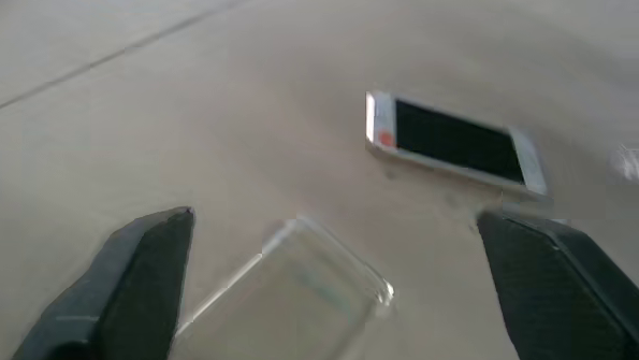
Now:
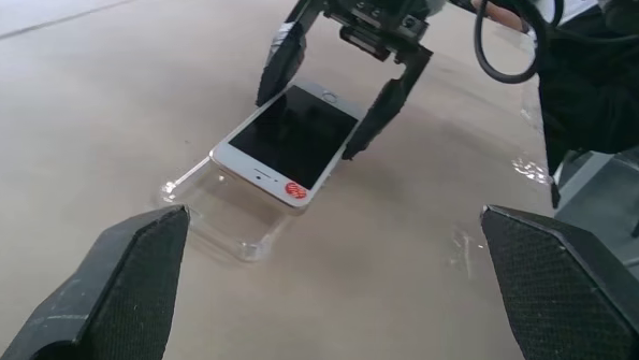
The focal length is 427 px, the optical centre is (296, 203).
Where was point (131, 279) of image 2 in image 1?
on the gripper
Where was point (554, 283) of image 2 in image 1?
on the gripper
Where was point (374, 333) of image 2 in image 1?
out of view
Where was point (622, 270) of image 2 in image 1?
on the gripper
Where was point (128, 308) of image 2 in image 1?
on the gripper
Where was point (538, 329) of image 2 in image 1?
on the gripper
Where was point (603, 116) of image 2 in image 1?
out of view
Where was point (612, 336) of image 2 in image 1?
on the gripper
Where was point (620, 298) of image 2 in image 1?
on the gripper
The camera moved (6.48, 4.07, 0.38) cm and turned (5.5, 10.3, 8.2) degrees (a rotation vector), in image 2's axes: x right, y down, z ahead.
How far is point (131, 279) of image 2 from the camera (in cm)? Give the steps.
Match in image 1: it moves with the camera, so can't triangulate
Depth by eye ≈ 6.9 cm
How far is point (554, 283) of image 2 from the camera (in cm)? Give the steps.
Match in image 1: it moves with the camera, so can't triangulate
Depth by eye ≈ 7.3 cm
